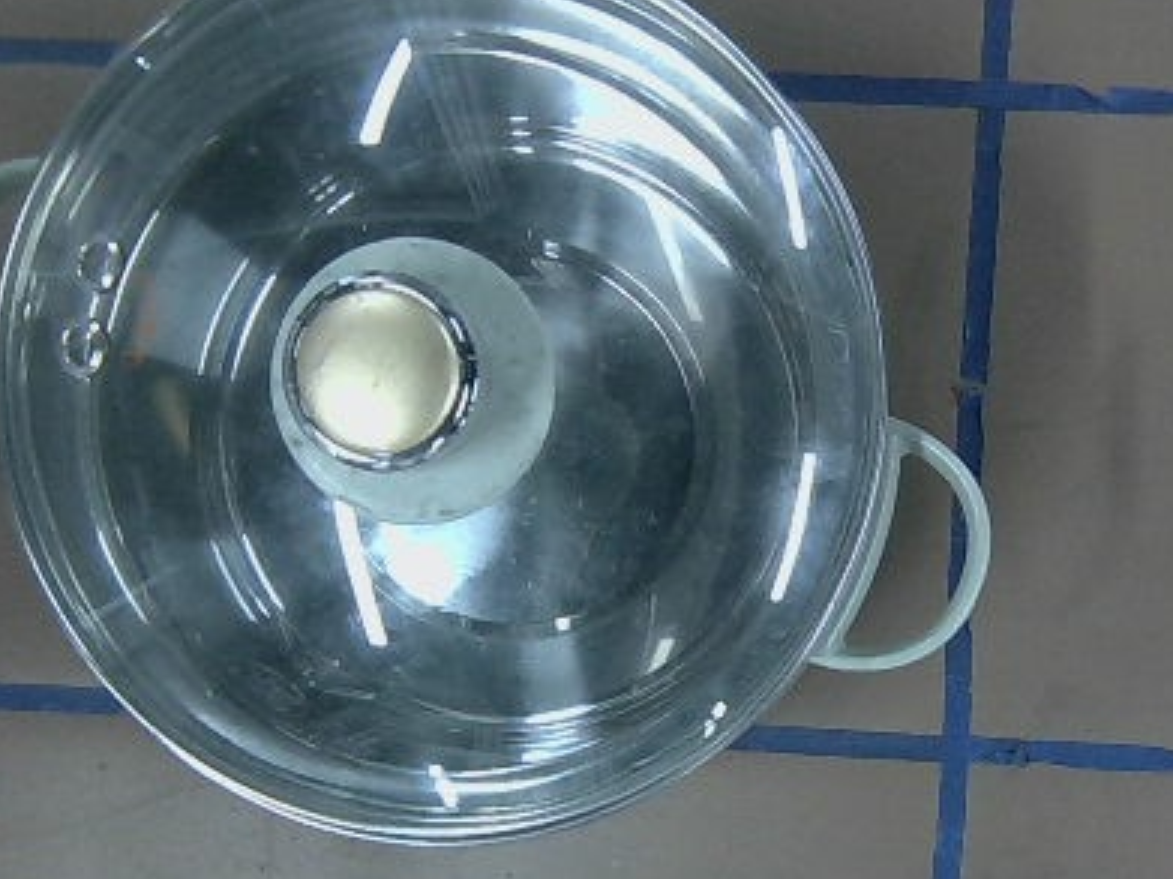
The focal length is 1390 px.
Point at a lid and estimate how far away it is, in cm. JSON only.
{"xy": [442, 391], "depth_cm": 31.3}
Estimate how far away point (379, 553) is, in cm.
42.2
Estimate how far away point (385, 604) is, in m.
0.42
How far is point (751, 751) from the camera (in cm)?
51.0
